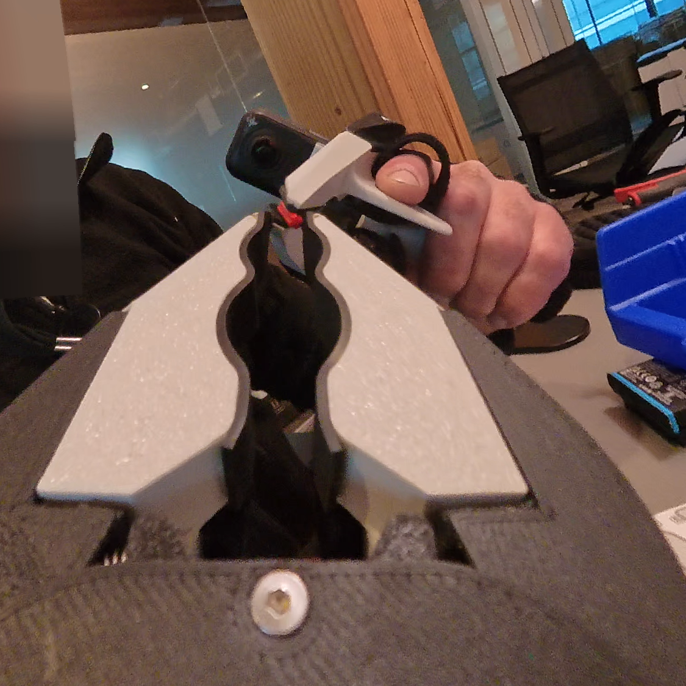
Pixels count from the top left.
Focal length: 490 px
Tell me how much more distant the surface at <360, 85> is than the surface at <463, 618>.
About 546 millimeters.
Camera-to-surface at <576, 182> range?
About 2158 millimeters.
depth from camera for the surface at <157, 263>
About 391 millimeters.
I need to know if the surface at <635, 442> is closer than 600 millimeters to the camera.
Yep.
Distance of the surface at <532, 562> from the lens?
About 64 millimeters.
